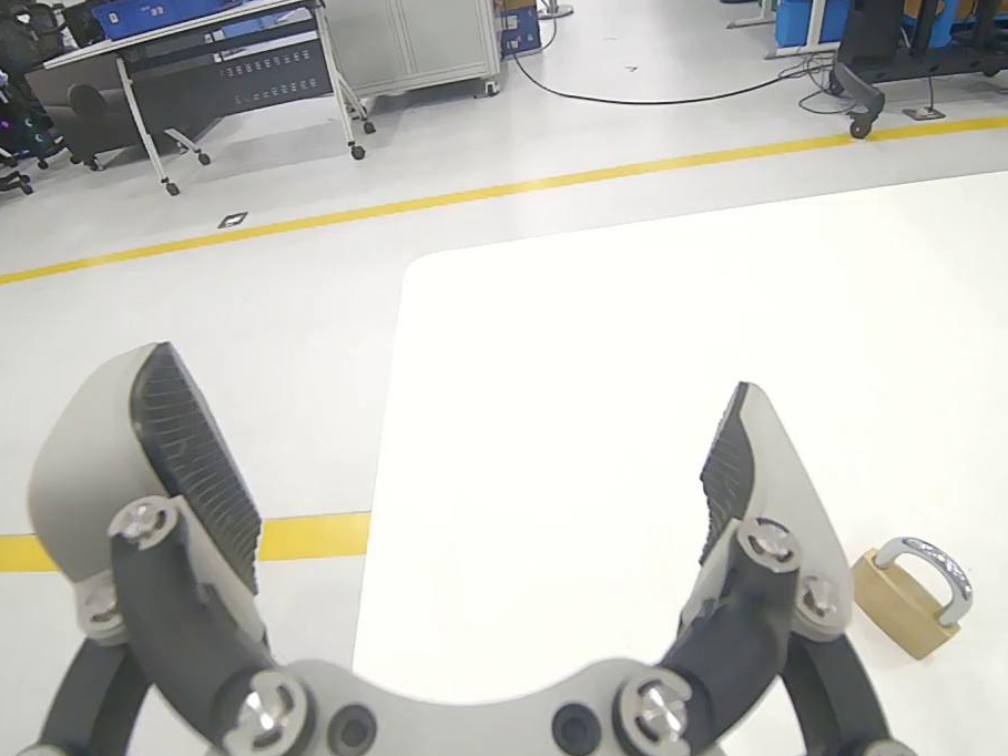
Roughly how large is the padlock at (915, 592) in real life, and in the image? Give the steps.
Actual span ≈ 4.8 cm
Edge pixels: (872, 549), (956, 633)
Apparent span = √((956 − 872)² + (633 − 549)²) = 119 px
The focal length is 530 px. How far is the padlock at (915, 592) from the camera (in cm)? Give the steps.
Depth = focal length × actual span / apparent span = 530 × 4.8 / 119 = 21.4 cm
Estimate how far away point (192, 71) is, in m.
2.61
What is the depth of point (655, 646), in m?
0.25
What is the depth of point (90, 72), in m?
2.92
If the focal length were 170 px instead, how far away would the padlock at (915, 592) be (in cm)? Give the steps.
Depth = focal length × actual span / apparent span = 170 × 4.8 / 119 = 6.9 cm
